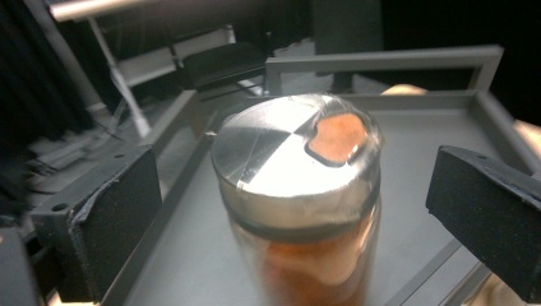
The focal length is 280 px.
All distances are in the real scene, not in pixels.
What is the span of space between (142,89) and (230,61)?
66.7 cm

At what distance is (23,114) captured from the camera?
170.2 centimetres

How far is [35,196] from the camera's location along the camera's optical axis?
54.11 inches

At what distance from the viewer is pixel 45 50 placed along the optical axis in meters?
1.712

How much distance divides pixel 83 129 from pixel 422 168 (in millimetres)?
2006

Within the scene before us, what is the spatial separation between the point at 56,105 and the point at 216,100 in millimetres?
990

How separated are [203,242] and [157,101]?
6.312 feet

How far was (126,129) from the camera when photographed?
168.3 centimetres

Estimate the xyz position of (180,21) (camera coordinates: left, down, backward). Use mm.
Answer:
(553, -812, -1690)

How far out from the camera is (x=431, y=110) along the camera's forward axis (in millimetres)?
309

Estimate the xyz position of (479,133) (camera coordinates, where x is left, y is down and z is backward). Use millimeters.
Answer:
(-205, -20, -271)

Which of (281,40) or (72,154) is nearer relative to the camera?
(72,154)

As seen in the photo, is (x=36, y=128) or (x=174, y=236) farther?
(x=36, y=128)

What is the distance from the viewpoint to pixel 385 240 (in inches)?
8.34

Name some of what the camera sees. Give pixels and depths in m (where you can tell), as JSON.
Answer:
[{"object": "grey metal tray", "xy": [433, 128], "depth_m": 0.292}, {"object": "glass jar", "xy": [296, 211]}]

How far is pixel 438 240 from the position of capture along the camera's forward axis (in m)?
0.207

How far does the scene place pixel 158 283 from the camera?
20.6 centimetres

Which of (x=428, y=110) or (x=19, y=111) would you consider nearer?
(x=428, y=110)
